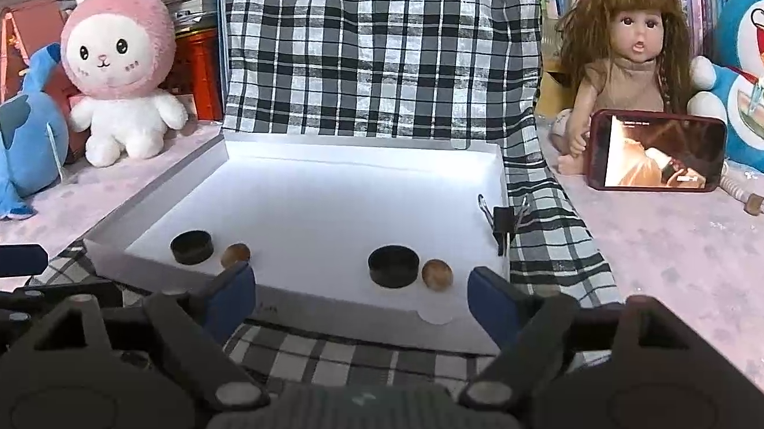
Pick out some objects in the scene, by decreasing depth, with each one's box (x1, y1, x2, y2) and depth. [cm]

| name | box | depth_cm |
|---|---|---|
| smartphone | [587, 110, 726, 192] | 37.2 |
| white shallow box | [85, 133, 509, 354] | 37.1 |
| black round cap | [170, 230, 214, 266] | 31.3 |
| brown wooden ball | [220, 243, 251, 268] | 29.9 |
| black binder clip | [478, 195, 527, 257] | 28.4 |
| black round cap | [368, 245, 420, 289] | 28.3 |
| brown wooden ball | [421, 259, 453, 292] | 26.9 |

